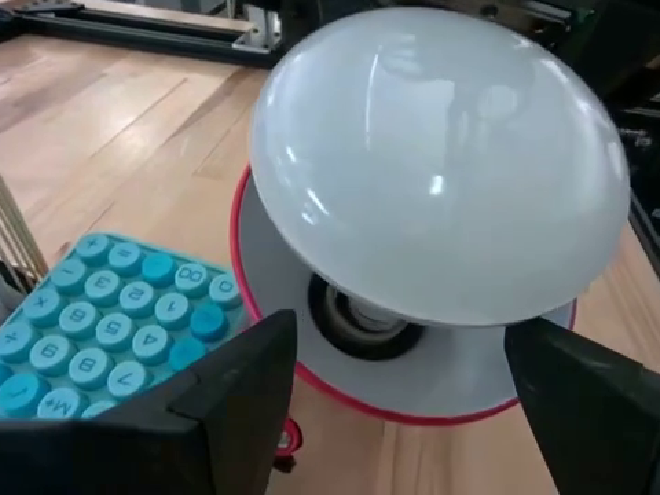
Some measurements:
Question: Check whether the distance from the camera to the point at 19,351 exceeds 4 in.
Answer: yep

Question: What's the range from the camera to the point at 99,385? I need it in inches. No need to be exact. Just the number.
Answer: 8

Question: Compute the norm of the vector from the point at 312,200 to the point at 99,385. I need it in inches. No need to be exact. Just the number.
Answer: 7

